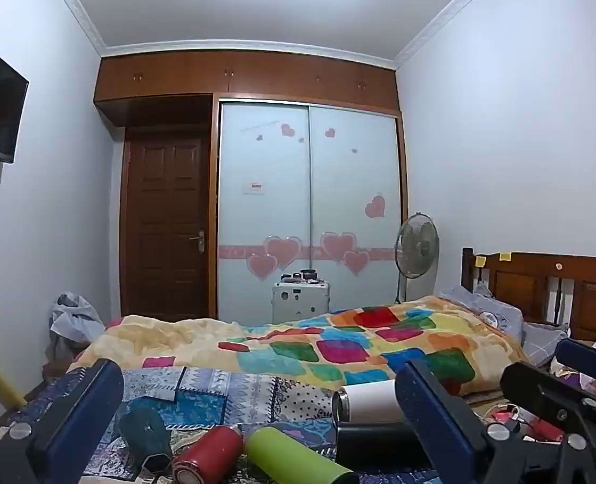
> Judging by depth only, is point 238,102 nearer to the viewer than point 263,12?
no
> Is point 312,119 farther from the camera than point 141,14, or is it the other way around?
point 312,119
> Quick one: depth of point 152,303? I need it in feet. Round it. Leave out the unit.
9
